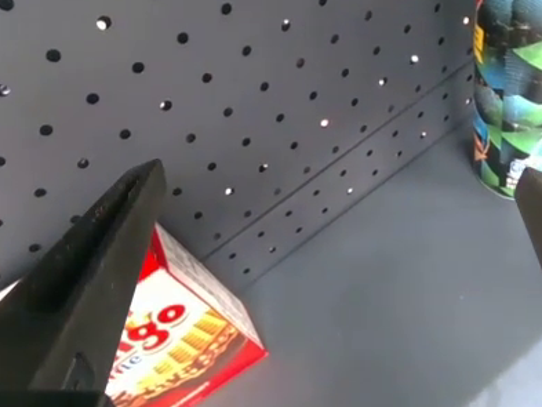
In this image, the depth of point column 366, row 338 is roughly 32.1 centimeters.
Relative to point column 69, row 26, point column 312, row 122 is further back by 9.6 centimeters.
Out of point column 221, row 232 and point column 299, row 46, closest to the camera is point column 299, row 46.
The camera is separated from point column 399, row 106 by 31.8 centimeters.
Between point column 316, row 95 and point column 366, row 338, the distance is 17.5 centimeters.
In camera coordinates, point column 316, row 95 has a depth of 27.7 centimeters.
